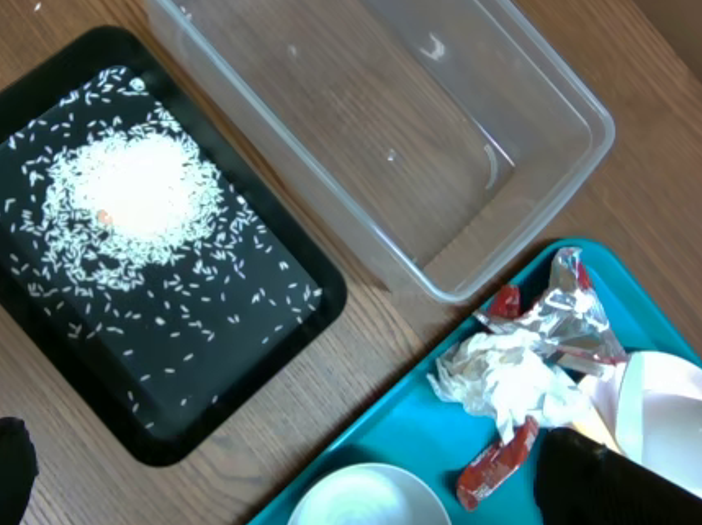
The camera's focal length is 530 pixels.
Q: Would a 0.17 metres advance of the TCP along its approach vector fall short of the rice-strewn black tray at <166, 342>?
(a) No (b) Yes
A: (b)
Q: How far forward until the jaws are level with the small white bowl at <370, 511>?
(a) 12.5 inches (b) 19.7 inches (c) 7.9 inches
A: (c)
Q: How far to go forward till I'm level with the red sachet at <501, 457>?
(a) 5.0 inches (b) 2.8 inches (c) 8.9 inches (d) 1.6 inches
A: (c)
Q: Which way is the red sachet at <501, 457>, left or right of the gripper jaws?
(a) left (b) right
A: (b)
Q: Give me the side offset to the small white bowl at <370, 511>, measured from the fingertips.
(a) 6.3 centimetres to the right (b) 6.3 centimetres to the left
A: (a)
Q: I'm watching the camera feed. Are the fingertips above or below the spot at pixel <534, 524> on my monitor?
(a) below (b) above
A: (b)
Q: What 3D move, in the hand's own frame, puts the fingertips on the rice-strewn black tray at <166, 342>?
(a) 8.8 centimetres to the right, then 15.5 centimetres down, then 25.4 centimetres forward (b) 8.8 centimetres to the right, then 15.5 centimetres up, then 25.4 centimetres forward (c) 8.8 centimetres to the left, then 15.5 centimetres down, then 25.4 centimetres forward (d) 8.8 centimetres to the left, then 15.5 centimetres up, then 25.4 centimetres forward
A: (c)
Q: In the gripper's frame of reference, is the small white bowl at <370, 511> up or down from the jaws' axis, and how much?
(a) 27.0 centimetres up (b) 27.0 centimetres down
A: (b)
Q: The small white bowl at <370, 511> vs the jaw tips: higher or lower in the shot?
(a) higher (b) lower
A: (b)
